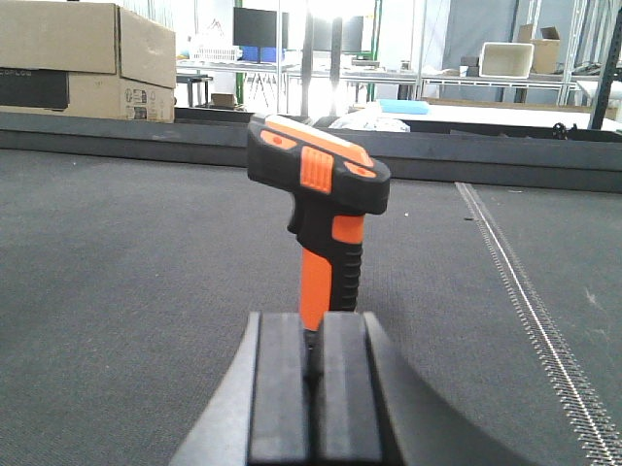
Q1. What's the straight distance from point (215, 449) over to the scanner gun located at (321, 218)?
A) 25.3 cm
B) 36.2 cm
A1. A

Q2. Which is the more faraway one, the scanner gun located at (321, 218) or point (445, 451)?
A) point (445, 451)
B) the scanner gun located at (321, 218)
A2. B

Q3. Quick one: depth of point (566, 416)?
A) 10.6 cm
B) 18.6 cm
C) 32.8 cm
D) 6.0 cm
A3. C

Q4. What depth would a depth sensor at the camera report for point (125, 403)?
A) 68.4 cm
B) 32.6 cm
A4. B

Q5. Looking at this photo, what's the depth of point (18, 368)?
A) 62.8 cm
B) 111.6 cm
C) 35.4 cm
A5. C

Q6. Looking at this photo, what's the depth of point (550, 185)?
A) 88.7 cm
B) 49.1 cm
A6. A

